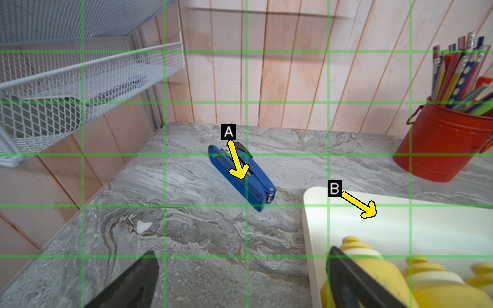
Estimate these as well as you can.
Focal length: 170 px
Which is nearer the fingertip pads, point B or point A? Point A.
